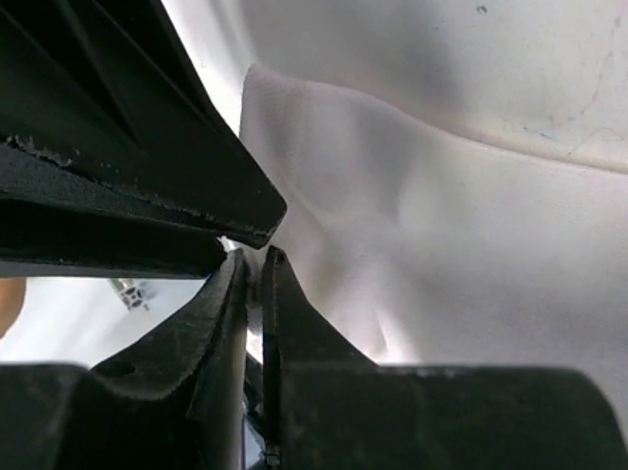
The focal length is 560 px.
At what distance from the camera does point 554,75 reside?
8.1cm

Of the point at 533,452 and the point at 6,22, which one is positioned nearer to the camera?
the point at 533,452

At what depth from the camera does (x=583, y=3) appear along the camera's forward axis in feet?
0.237

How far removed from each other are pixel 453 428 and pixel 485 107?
72 mm

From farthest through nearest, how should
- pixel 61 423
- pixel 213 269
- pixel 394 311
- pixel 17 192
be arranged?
pixel 394 311, pixel 213 269, pixel 17 192, pixel 61 423

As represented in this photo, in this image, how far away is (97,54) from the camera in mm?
94

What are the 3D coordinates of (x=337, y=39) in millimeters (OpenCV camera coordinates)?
(5, -42, 118)

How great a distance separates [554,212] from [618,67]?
29 millimetres

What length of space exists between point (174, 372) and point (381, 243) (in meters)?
0.082

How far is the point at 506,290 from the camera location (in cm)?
11.7

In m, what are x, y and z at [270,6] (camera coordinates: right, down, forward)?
(-0.011, -0.056, 0.133)

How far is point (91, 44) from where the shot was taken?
0.092m

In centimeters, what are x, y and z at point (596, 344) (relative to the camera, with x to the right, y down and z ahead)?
(5.0, 1.9, 10.3)

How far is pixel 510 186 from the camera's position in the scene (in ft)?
0.330

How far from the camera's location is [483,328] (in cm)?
12.9

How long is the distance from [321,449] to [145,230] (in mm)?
89

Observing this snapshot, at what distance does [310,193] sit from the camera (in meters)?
0.157

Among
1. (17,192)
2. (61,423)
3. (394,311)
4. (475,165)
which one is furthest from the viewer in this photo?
(394,311)

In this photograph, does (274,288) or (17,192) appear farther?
(274,288)

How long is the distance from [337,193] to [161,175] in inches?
2.29

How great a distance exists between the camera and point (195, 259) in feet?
0.406

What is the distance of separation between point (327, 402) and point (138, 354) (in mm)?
55

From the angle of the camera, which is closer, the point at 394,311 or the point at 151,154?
the point at 151,154
